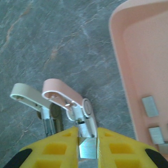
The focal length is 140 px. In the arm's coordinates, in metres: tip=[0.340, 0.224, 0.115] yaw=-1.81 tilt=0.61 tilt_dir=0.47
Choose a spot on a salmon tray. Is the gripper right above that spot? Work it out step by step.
Salmon tray: pixel (129, 59)
Spot straight below the gripper: (89, 133)
Gap right in the picture ≈ 0.013 m
Gap up in the picture ≈ 0.065 m
Picture right, in the arm's axes = (cos(yaw), sin(yaw)) = (cos(-1.81), sin(-1.81)) = (-0.237, -0.972)
Picture up, in the arm's axes = (-sin(yaw), cos(yaw)) = (0.972, -0.237)
Move = gap right × picture right + gap up × picture up = 0.013 × (-0.237, -0.972) + 0.065 × (0.972, -0.237) = (0.060, -0.028) m
Goal = tip + move = (0.340, 0.224) + (0.060, -0.028) = (0.400, 0.196) m
Length of the move = √(0.060² + (-0.028)²) = 0.066 m
Lined up (within 0.02 m)? 0.066 ≥ 0.02, so no
